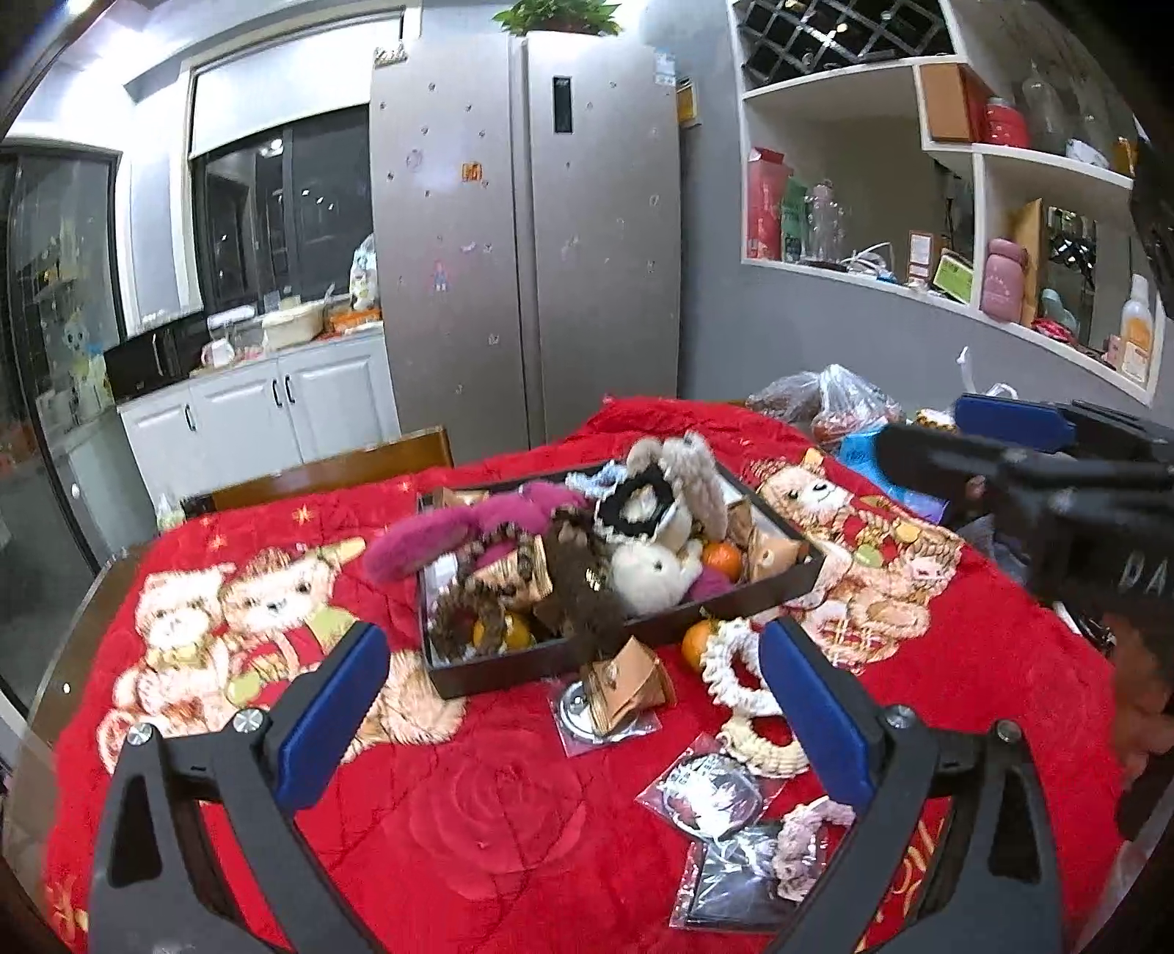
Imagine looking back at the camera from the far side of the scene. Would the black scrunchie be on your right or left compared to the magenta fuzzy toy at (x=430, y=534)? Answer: left
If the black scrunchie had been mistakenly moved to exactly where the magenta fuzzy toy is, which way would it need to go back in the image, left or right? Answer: right
